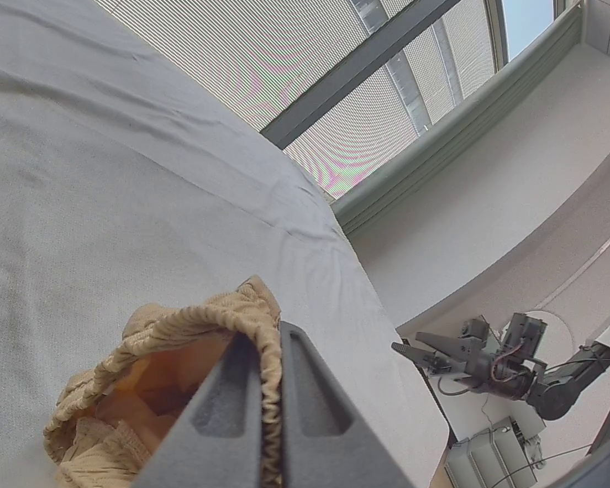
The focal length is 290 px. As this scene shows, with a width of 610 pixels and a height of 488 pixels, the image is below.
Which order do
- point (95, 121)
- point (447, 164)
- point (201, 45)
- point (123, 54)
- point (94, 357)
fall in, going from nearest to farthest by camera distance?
point (94, 357) < point (95, 121) < point (123, 54) < point (201, 45) < point (447, 164)

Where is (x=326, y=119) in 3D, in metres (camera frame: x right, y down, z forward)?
(0.128, -0.664, 1.455)

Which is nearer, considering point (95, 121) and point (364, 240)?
point (95, 121)

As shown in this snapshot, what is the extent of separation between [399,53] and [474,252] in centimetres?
136.2

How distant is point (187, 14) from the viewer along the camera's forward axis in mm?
826

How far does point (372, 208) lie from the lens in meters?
2.07

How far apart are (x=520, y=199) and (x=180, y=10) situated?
7.487ft

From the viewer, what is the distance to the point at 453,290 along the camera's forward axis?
188.5cm

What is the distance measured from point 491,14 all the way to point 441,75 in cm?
59.0

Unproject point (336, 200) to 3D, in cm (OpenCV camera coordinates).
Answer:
(21.9, -29.4, 198.5)

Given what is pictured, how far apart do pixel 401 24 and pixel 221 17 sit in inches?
36.40

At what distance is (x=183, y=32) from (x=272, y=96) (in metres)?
0.56

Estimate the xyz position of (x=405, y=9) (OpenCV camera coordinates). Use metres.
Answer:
(0.582, -1.186, 1.161)

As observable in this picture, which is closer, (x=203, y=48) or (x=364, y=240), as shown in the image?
(x=203, y=48)

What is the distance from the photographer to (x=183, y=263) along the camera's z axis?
16.21 inches

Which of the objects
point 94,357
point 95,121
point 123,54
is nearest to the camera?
point 94,357

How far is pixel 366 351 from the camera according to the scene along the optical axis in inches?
31.76

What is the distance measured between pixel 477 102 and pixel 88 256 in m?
2.17

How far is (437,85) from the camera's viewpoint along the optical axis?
156.8 cm

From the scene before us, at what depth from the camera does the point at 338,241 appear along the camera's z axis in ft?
4.27

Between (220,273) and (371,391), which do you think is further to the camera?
(371,391)

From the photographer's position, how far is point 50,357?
19.5cm

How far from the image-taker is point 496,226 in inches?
71.15
